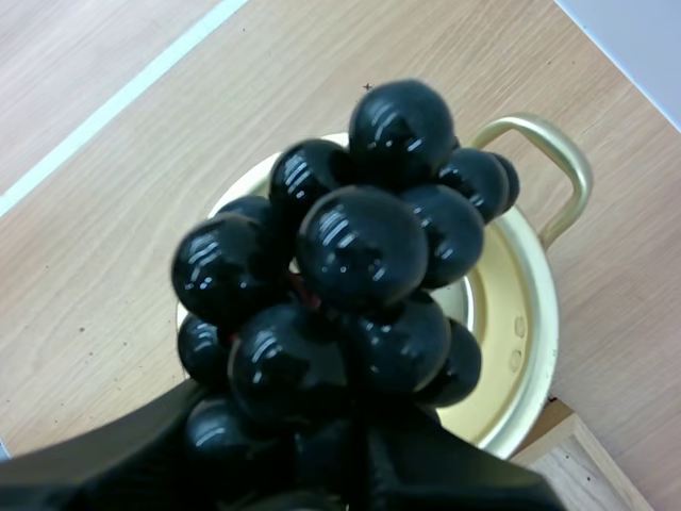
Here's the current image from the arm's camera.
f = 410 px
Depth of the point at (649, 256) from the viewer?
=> I'd estimate 23.1 cm.
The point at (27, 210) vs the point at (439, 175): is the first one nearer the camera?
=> No
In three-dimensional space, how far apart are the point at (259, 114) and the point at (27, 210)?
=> The distance is about 17.5 cm.
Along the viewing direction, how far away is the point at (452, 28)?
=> Depth: 25.3 cm.
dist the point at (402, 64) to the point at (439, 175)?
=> I get 19.2 cm.
